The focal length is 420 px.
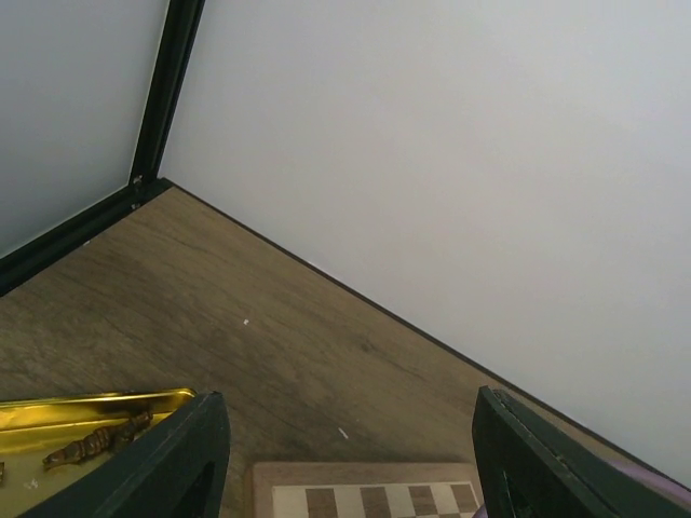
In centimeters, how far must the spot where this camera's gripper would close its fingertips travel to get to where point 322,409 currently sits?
43.5

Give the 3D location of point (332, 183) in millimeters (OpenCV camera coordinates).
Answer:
(-27, -117, 629)

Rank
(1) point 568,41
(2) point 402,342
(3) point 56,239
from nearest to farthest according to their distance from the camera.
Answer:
(1) point 568,41, (3) point 56,239, (2) point 402,342

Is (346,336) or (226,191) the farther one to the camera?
(226,191)

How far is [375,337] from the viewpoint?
0.642m

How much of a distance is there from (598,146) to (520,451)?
55.9cm

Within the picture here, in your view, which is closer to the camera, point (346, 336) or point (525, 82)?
point (525, 82)

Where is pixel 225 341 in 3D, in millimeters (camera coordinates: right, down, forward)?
(-150, 95, 507)

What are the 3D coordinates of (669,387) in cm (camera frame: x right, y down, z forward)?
(52.5, 20.5, 68.5)

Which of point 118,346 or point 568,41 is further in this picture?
point 568,41

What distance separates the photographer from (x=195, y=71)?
58.6cm

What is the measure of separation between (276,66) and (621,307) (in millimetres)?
605

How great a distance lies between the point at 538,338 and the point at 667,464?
38.2cm

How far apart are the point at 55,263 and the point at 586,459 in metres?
0.549

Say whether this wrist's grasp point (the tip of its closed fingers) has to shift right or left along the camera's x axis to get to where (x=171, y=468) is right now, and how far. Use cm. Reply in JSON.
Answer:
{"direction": "left", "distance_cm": 2.9}

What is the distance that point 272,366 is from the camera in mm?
514

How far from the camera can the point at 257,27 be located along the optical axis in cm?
53.8

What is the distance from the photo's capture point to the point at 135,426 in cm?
37.3

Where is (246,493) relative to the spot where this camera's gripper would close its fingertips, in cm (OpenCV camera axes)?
(-9.6, 17.9, 29.4)

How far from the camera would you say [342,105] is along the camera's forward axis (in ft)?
1.855

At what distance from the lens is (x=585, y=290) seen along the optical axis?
62.8 cm

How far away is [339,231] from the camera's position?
26.36 inches

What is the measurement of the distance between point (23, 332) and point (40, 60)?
259 millimetres

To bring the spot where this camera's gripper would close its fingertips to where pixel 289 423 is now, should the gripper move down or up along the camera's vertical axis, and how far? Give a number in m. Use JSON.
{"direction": "down", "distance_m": 0.145}

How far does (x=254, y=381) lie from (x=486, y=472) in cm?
43.3

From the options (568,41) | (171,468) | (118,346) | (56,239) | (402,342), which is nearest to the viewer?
(171,468)

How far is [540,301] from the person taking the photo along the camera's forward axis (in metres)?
0.654
